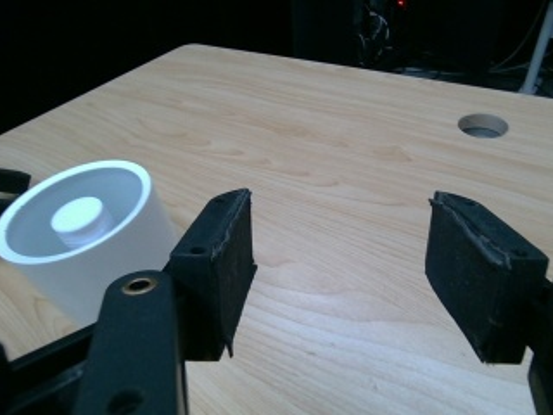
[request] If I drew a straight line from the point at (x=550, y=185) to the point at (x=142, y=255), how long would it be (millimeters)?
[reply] Roughly 321mm in a straight line.
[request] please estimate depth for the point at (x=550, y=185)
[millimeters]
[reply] Maybe 299mm.
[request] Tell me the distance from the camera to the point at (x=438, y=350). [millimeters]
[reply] 217mm, roughly.
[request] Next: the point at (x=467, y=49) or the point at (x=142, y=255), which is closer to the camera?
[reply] Closer: the point at (x=142, y=255)
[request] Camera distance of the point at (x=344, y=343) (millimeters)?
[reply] The point at (x=344, y=343) sits about 232mm away.
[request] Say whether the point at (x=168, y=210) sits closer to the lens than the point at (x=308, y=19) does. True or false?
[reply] True.
